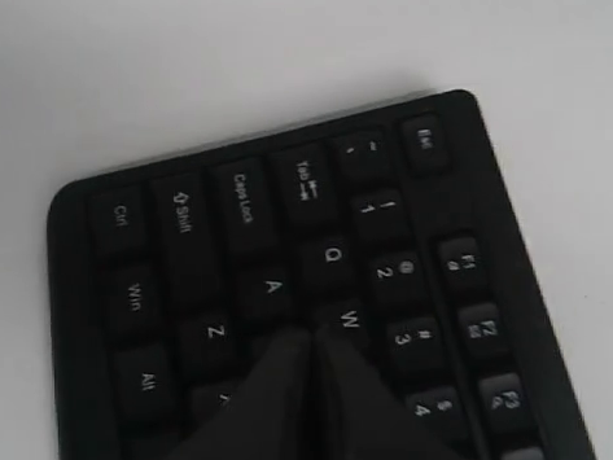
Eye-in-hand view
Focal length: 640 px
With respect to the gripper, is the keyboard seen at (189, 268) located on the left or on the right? left
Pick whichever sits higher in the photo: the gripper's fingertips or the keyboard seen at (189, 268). the keyboard seen at (189, 268)
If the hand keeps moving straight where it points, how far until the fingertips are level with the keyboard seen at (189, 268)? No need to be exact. 7 cm
